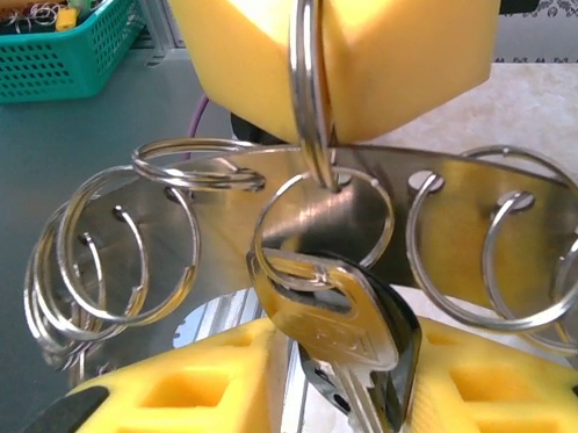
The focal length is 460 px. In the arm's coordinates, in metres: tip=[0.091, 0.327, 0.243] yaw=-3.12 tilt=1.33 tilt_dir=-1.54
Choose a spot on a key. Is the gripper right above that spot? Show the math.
Key: pixel (351, 329)
Where the gripper would land: (342, 338)
Offset right in the image ≈ 0.002 m
Offset up in the image ≈ -0.012 m
Image right, in the arm's axes = (cos(yaw), sin(yaw)) = (cos(-3.12), sin(-3.12)) = (-1.000, -0.022)
Image up, in the arm's axes = (-sin(yaw), cos(yaw)) = (0.022, -1.000)
Move = offset right * image right + offset up * image up = 0.002 * (-1.000, -0.022) + (-0.012) * (0.022, -1.000) = (-0.002, 0.012) m
Goal = tip + move = (0.091, 0.327) + (-0.002, 0.012) = (0.089, 0.339) m
Distance to move = sqrt((-0.002)^2 + 0.012^2) = 0.012 m
Lined up (within 0.02 m)? 0.012 < 0.02, so yes
